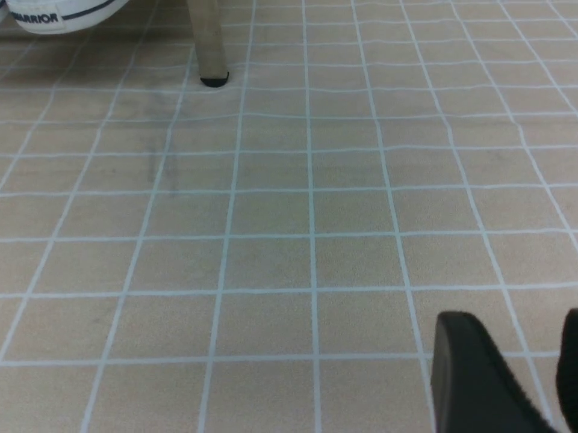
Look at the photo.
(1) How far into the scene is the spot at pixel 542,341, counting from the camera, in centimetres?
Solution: Approximately 25.9 centimetres.
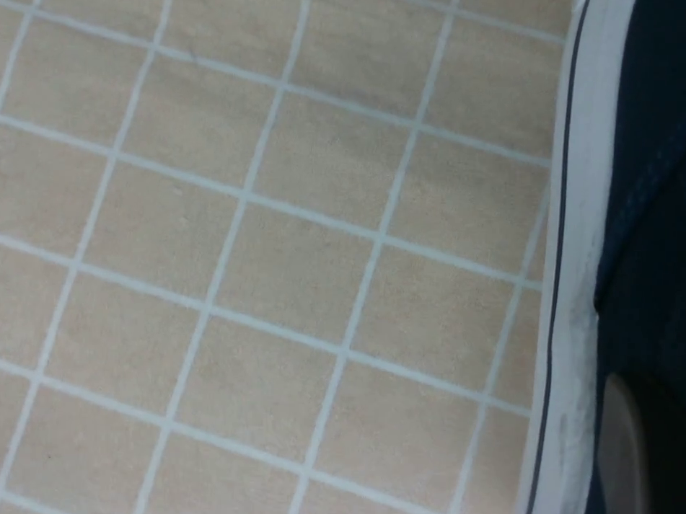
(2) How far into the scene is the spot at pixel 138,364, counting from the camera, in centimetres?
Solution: Approximately 22.7 centimetres.
